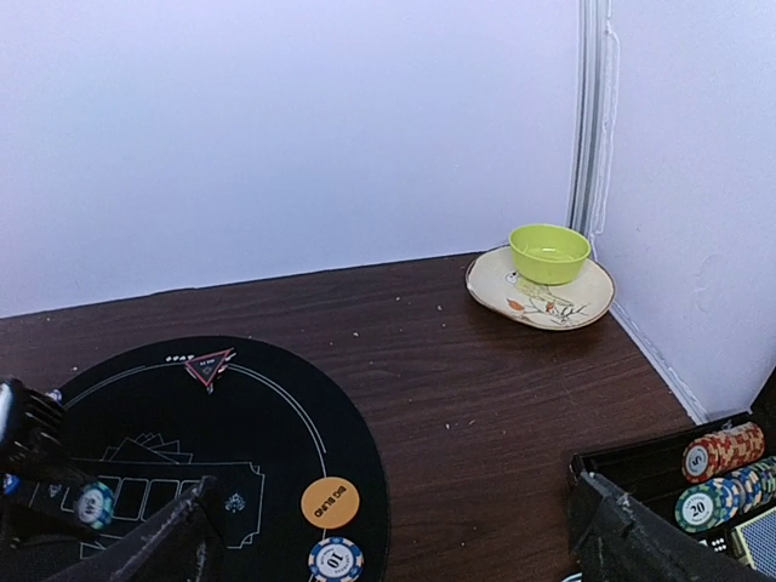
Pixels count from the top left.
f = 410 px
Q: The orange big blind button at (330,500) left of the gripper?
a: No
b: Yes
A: b
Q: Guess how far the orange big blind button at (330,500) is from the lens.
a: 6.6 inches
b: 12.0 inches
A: b
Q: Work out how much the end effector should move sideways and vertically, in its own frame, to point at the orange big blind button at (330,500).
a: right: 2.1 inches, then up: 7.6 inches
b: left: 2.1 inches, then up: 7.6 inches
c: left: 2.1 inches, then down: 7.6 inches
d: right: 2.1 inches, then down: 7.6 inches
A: c
